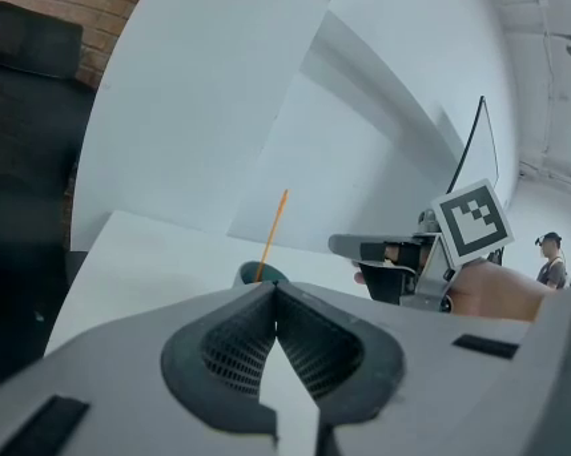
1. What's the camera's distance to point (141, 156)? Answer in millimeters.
That's 361mm.
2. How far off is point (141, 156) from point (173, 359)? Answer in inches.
Close to 18.3in.
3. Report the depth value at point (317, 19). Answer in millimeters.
337mm.
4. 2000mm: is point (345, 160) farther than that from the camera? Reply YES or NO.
NO
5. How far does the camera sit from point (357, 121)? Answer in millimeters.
745mm.
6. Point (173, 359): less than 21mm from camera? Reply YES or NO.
NO
